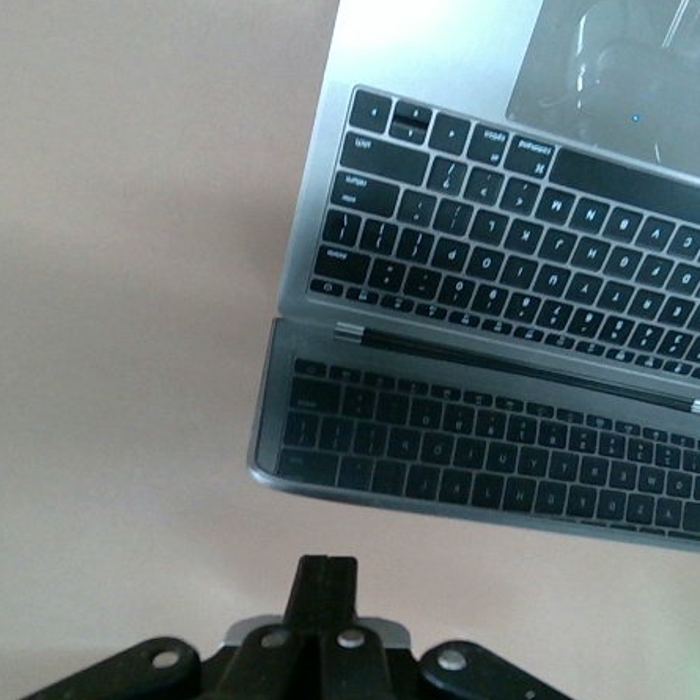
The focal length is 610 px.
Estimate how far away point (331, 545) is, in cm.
40.0
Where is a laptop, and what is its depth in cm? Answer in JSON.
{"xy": [574, 236], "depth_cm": 30.7}
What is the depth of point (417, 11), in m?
0.257
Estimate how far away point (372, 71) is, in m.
0.266
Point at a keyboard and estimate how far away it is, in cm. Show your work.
Location: (466, 222)
Edges: (559, 348), (605, 162)
Size in pixels = √((605 - 559)² + (348 - 162)²) = 192 px
Actual size ≈ 9.9 cm
Depth = focal length · actual size / size in pixels = 610 · 9.9 / 192 = 31.5 cm
